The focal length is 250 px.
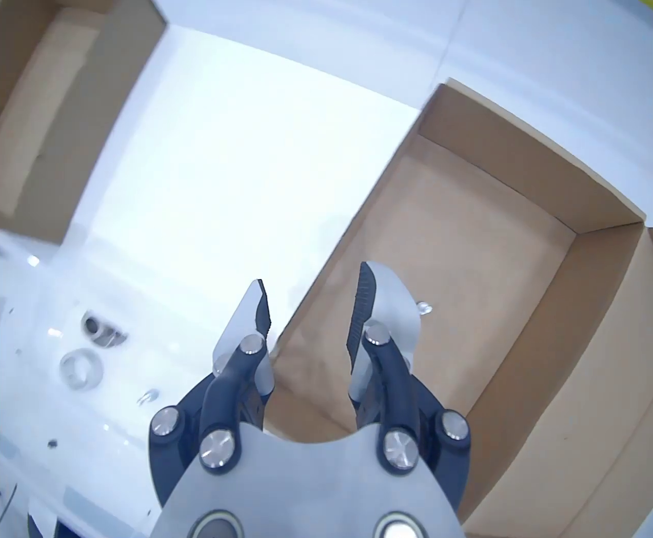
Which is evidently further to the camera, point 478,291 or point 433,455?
point 478,291

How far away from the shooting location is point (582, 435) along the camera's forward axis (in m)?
0.201

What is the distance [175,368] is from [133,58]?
36.0cm

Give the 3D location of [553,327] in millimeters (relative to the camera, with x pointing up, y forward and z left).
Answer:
(-56, 227, -214)

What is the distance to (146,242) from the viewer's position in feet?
0.918

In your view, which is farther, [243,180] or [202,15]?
[202,15]

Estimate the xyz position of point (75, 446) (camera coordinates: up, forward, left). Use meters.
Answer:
(-0.222, 0.274, 0.314)

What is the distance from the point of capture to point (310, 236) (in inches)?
10.82

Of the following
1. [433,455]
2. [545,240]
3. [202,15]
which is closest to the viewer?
[433,455]

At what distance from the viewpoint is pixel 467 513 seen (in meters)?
0.196

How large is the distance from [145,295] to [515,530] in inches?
17.26

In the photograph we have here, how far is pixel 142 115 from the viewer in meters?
0.287

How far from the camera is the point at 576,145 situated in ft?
1.085

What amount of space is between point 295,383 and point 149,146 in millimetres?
329

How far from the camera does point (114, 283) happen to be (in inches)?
10.99

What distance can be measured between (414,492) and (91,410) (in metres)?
0.398

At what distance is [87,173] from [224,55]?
219 mm

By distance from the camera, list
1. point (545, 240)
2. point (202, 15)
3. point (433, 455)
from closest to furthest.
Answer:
1. point (433, 455)
2. point (545, 240)
3. point (202, 15)

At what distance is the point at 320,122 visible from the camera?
0.278 m

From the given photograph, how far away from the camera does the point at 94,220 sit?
11.03 inches

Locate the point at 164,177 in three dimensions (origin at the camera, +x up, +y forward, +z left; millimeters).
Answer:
(107, 283, 194)

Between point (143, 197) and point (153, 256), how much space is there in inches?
2.90
